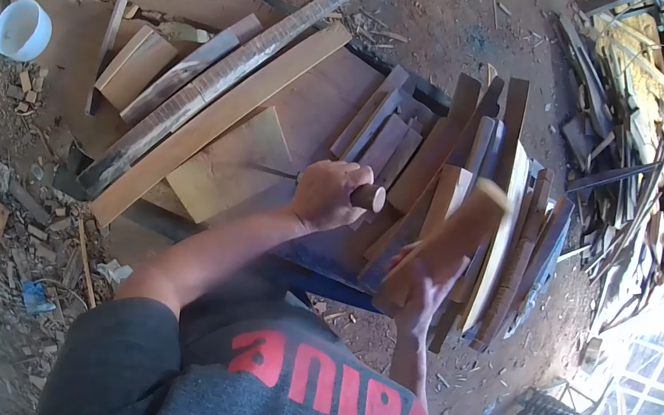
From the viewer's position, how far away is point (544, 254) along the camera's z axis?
718 millimetres

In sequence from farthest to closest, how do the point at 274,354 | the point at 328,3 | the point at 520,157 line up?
the point at 520,157, the point at 328,3, the point at 274,354

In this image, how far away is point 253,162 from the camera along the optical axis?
562 millimetres

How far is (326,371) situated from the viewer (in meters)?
0.249

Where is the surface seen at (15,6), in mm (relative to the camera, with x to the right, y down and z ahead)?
(-568, -365, 316)

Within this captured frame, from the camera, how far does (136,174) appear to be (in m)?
0.504

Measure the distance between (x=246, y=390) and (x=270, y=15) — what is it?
60.7 centimetres

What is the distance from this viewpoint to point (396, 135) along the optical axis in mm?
643

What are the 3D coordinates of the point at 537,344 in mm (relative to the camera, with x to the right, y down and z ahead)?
(1589, 1049, 2037)

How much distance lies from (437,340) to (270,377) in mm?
591

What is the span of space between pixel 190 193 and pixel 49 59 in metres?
0.415

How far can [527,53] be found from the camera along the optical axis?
1.668 meters

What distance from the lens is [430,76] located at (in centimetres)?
143.9

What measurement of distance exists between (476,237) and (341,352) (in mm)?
219

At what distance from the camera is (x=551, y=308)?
6.678 feet

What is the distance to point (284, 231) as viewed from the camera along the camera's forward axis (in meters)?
0.412

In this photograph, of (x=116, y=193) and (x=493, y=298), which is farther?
(x=493, y=298)

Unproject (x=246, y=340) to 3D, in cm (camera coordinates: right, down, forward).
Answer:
(-6.2, 10.3, 23.7)

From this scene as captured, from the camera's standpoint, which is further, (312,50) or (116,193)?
(312,50)

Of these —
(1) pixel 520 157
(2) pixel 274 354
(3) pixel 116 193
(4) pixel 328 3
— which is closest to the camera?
(2) pixel 274 354

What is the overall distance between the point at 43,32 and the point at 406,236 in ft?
2.591

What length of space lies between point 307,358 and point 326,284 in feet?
1.404
